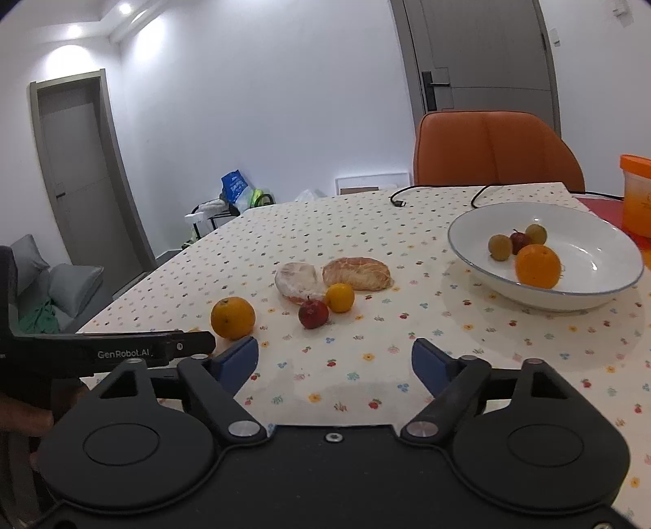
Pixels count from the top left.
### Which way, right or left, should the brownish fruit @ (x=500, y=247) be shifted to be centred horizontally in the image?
left

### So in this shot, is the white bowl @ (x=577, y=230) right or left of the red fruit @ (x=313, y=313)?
right

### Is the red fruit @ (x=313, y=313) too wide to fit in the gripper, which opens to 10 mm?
yes

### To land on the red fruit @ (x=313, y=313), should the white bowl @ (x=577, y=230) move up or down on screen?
down

